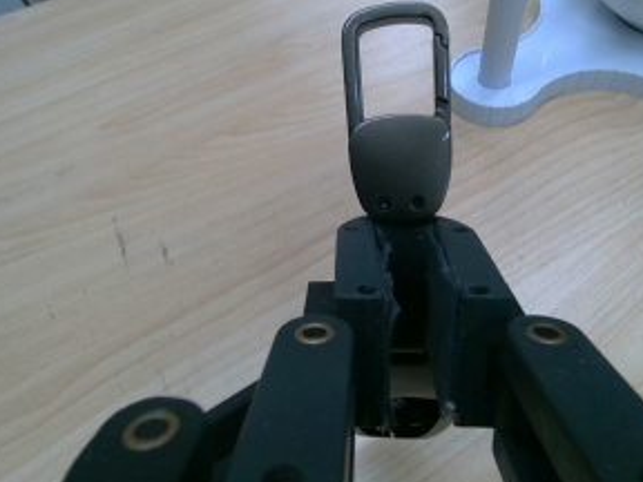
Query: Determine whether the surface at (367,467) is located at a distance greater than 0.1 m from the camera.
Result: yes
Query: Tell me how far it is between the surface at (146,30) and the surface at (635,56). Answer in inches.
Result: 13.8
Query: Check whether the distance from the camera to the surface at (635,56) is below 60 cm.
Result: yes
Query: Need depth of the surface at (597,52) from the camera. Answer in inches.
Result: 11.6
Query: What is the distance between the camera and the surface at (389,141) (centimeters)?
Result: 11.2
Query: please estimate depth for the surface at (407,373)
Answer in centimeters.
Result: 10.5
